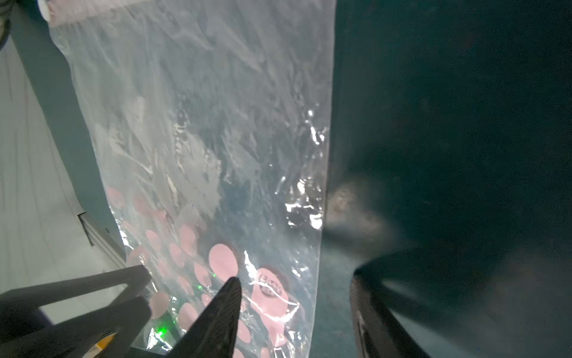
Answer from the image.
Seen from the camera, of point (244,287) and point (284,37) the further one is point (244,287).
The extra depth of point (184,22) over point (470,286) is 2.4 centimetres.
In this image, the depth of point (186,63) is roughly 10.5 centimetres.
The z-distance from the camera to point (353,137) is 7.7 centimetres.
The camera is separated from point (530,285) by 6.2 centimetres.
